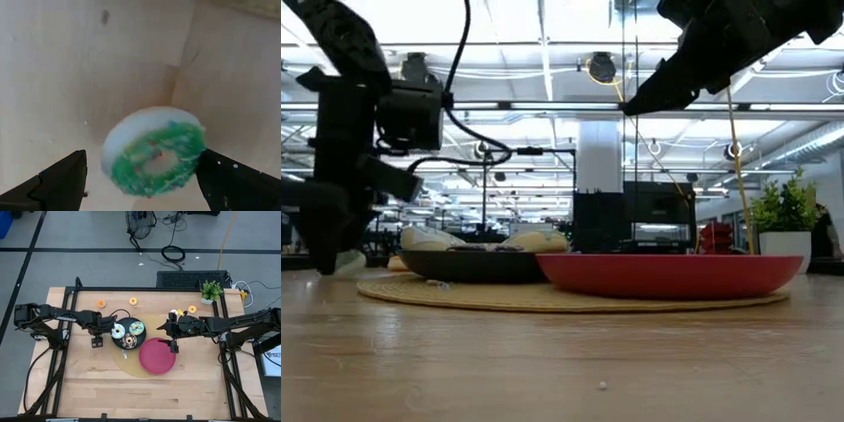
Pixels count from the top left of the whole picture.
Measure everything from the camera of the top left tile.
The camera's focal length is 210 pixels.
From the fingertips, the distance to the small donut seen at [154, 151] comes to 1.9 centimetres.
